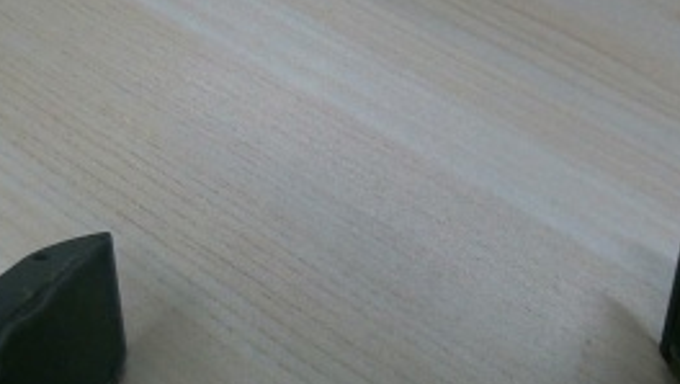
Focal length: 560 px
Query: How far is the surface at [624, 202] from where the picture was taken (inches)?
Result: 4.4 inches.
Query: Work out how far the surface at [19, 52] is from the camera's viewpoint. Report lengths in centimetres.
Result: 13.0 centimetres.
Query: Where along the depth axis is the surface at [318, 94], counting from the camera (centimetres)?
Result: 12.4 centimetres.
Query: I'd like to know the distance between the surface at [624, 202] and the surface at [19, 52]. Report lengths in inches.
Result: 5.4 inches.
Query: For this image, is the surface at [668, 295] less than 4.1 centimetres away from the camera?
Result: No.
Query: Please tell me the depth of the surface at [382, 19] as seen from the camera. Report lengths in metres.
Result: 0.136 metres.
